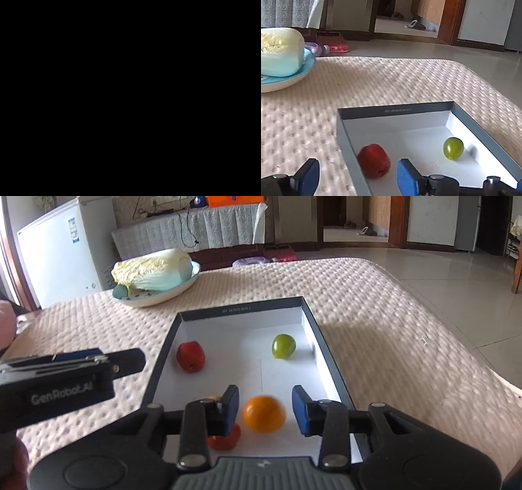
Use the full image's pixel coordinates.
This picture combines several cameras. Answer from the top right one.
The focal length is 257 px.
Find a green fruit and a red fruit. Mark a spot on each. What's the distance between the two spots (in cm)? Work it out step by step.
Green fruit: pixel (453, 148), depth ≈ 28.9 cm
Red fruit: pixel (374, 160), depth ≈ 25.1 cm
Offset in the image plane ≈ 9.8 cm
Depth offset = 28.9 - 25.1 = 3.8 cm
Total distance = sqrt(offset in the image plane^2 + depth offset^2) = sqrt(9.8^2 + 3.8^2) = 10.5 cm
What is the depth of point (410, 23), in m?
3.082
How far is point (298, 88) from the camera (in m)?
0.416
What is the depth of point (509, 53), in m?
2.914
